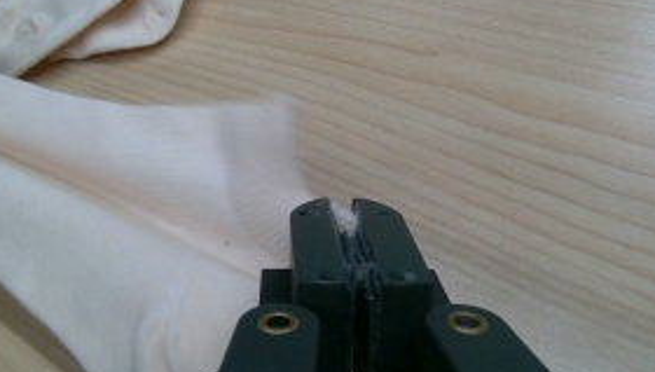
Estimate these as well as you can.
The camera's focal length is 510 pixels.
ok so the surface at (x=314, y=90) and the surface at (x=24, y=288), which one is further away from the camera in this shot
the surface at (x=314, y=90)
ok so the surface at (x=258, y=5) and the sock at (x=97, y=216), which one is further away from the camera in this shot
the surface at (x=258, y=5)
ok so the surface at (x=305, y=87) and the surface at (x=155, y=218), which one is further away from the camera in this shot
the surface at (x=305, y=87)
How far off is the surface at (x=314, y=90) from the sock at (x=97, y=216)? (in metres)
~0.099 meters
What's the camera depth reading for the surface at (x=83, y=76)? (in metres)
~0.240 meters
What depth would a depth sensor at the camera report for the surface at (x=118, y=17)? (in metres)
~0.247 meters
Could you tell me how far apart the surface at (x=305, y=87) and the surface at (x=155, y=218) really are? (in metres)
~0.086 meters
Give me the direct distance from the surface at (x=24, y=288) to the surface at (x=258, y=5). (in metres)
~0.166 meters
